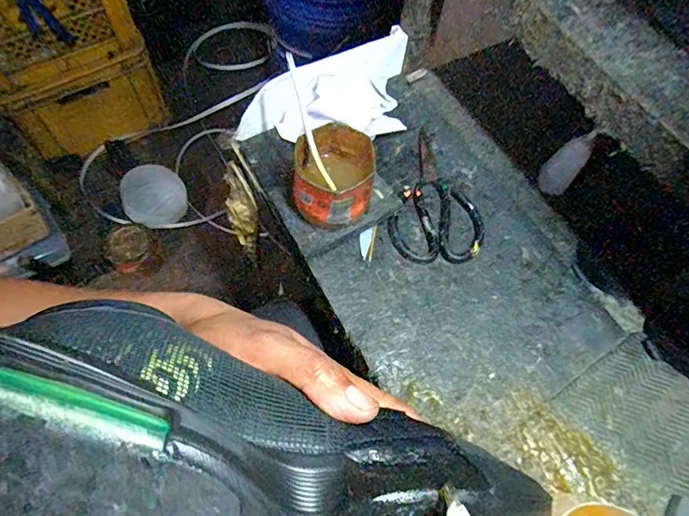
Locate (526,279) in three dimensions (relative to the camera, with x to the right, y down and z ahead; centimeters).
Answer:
(19.7, 2.3, 48.4)

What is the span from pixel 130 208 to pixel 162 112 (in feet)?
0.886

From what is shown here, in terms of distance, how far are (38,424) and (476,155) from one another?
52.1 cm

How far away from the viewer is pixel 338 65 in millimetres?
523

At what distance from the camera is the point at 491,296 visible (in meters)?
0.475

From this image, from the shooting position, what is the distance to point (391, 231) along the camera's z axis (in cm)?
49.2

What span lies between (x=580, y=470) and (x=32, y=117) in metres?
1.236

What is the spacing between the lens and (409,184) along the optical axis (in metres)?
0.519

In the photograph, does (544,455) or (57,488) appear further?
(544,455)

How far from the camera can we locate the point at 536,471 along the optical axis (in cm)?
39.5

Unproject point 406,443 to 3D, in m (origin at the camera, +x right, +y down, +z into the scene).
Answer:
(0.027, 0.082, 0.197)

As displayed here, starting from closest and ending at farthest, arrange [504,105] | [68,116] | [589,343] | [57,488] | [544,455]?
1. [57,488]
2. [544,455]
3. [589,343]
4. [504,105]
5. [68,116]

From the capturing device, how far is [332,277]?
469mm

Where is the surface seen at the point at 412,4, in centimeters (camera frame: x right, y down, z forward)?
(7.7, -28.9, 51.2)

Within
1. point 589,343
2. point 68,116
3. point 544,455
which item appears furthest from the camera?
point 68,116

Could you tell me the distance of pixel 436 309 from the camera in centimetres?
46.5

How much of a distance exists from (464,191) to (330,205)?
0.188m

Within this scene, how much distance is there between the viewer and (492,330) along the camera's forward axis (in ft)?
1.509

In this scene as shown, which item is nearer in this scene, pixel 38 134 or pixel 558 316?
pixel 558 316

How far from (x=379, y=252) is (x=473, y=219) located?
11.9cm

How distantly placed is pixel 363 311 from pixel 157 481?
0.323m

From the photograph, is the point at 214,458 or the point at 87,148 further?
the point at 87,148

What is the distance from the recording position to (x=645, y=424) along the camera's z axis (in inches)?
16.40
